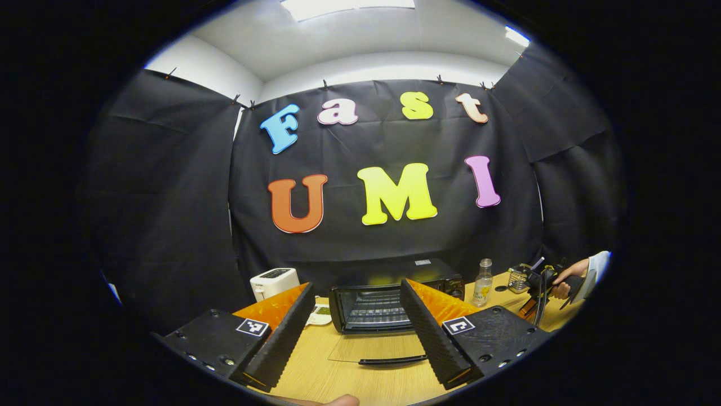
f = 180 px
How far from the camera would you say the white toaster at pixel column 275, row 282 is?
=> 49.8 cm.
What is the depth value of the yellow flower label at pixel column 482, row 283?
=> 38.2 cm.
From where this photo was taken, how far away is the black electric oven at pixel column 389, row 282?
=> 38.2 cm.
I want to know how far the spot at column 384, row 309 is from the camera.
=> 45.6 cm.
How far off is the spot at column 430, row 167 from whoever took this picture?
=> 79.1 cm.
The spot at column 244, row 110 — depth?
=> 85.9 cm.
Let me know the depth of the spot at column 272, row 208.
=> 80.7 cm.
